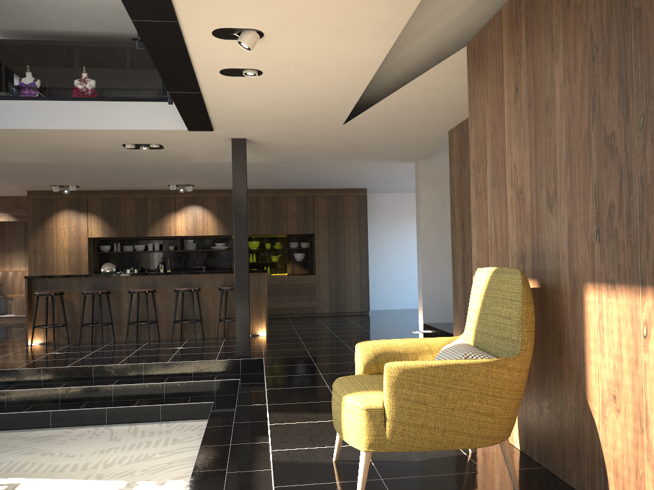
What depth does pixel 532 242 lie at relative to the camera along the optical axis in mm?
3157

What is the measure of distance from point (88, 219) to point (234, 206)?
19.0 feet

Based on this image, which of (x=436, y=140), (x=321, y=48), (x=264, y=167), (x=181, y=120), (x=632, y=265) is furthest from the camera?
(x=264, y=167)

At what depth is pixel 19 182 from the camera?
1013cm

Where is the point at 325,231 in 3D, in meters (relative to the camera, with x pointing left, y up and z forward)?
(0.03, 0.44, 12.01)

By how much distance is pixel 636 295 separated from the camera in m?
2.30

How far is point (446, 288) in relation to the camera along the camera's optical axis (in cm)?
879

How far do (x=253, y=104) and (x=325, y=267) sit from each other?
6773 mm

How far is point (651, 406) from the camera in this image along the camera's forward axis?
223 centimetres

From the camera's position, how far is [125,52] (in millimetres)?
28127

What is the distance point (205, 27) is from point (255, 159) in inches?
187

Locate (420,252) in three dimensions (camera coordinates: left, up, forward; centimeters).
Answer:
(-146, 1, 884)

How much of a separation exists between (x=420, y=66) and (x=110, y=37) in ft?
88.2

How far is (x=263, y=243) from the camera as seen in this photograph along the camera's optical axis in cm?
1226

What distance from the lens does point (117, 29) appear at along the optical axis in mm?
27641

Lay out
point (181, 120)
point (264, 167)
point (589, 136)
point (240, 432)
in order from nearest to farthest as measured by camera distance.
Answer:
1. point (589, 136)
2. point (240, 432)
3. point (181, 120)
4. point (264, 167)

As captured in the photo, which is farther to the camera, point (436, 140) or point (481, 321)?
point (436, 140)

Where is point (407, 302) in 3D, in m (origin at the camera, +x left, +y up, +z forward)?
(-1.86, -1.16, 13.12)

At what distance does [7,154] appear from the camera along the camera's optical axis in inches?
302

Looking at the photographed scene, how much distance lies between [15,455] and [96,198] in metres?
7.21

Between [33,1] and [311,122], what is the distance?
2621 centimetres

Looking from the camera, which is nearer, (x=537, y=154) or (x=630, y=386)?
(x=630, y=386)

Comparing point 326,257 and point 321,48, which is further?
point 326,257
